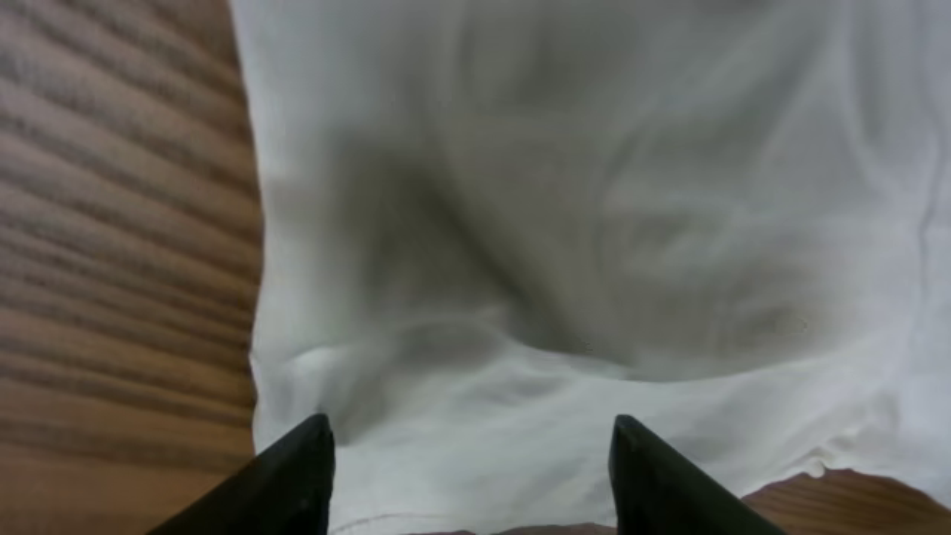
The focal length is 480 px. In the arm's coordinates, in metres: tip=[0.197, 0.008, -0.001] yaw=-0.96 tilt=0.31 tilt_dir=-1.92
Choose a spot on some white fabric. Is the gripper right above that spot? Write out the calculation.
White fabric: at (605, 193)
Spot straight below the gripper: (460, 381)
Error right in the picture ~ 0.026 m
Error up in the picture ~ 0.044 m
Picture right, in the arm's axes = (cos(yaw), sin(yaw)) = (cos(-0.96), sin(-0.96)) = (0.574, -0.819)
Picture up, in the arm's axes = (-sin(yaw), cos(yaw)) = (0.819, 0.574)
Move = error right * picture right + error up * picture up = 0.026 * (0.574, -0.819) + 0.044 * (0.819, 0.574) = (0.051, 0.004) m
Target = tip + move = (0.197, 0.008) + (0.051, 0.004) = (0.248, 0.012) m
Distance to move = sqrt(0.051**2 + 0.004**2) = 0.051 m
Lined up (within 0.02 m)? 0.051 >= 0.02, so no
